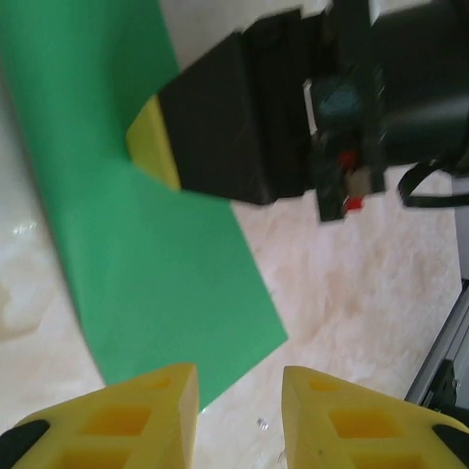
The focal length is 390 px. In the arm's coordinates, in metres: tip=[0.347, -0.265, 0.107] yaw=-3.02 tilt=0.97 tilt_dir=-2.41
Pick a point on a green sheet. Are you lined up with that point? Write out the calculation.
Green sheet: pixel (168, 289)
Spot straight below the gripper: (65, 332)
Offset right in the picture ≈ 0.050 m
Offset up in the picture ≈ 0.013 m
Picture right, in the arm's axes = (cos(yaw), sin(yaw)) = (cos(-3.02), sin(-3.02)) = (-0.993, -0.121)
Picture up, in the arm's axes = (-sin(yaw), cos(yaw)) = (0.121, -0.993)
Move = offset right * picture right + offset up * picture up = 0.050 * (-0.993, -0.121) + 0.013 * (0.121, -0.993) = (-0.048, -0.019) m
Target = tip + move = (0.347, -0.265) + (-0.048, -0.019) = (0.299, -0.284) m
Distance to move = sqrt((-0.048)^2 + (-0.019)^2) = 0.052 m
Lined up (within 0.02 m)? 0.052 >= 0.02, so no
